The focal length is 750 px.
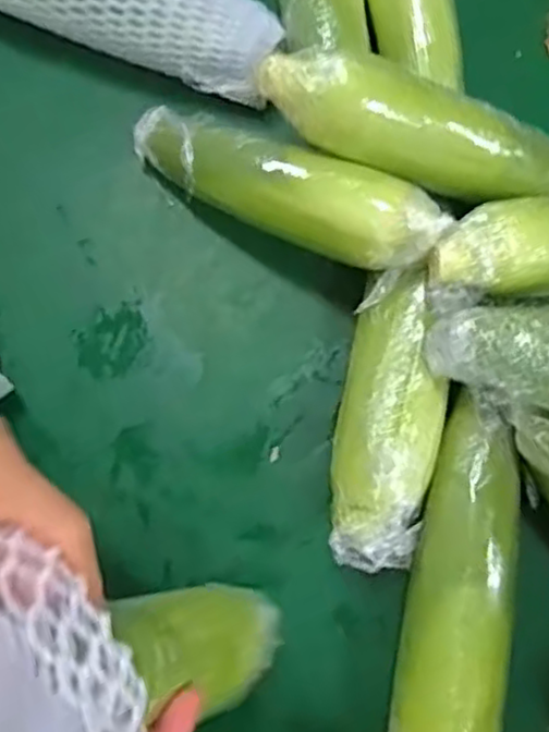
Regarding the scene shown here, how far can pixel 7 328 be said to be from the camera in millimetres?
472

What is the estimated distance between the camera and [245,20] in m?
0.444

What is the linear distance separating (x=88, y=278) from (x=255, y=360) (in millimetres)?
119

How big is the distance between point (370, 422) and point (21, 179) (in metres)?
0.283

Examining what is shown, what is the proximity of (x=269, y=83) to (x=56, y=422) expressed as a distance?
23.6cm

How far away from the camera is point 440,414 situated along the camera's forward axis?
0.413 metres

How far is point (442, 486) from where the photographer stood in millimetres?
416

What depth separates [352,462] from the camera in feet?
1.350

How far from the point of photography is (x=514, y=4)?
19.75 inches

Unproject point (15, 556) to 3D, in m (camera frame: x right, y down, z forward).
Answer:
(-0.091, 0.065, 0.277)

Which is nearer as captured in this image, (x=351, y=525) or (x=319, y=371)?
(x=351, y=525)

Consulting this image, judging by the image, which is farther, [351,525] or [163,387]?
[163,387]

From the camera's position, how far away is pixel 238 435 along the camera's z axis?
18.32 inches

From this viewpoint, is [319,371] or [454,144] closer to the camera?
[454,144]

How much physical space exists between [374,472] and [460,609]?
0.080 meters

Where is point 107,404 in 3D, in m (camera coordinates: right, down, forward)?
(-0.102, 0.021, 0.466)

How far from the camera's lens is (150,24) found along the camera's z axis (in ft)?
1.455

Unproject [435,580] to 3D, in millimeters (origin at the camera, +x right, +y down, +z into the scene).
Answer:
(85, 109, 405)

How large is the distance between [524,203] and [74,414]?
290 mm

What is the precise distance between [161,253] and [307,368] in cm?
12.0

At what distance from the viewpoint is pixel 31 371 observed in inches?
18.37
